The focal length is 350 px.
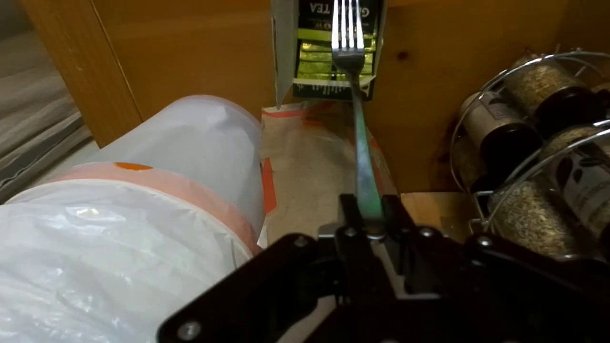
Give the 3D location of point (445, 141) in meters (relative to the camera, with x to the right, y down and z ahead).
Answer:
(0.161, -0.037, 0.408)

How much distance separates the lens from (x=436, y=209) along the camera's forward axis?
43.7cm

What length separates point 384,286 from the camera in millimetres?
91

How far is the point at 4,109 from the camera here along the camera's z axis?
80.0 cm

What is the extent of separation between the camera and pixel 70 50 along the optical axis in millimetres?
393

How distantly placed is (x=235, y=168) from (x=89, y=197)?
12.5cm

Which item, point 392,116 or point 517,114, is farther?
point 392,116

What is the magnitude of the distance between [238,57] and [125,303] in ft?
0.914

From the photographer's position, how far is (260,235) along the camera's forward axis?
29.1 cm

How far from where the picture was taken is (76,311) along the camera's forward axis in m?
0.168

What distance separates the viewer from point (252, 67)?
0.386 metres

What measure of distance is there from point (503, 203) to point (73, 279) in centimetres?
27.0

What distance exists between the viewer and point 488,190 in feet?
0.969

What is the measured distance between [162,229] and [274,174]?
0.094 metres

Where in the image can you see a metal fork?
[357, 109]

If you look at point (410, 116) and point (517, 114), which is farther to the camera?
point (410, 116)

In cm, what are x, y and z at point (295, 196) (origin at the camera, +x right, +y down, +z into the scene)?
(-0.9, 1.6, 25.2)

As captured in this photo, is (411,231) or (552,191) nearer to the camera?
(411,231)
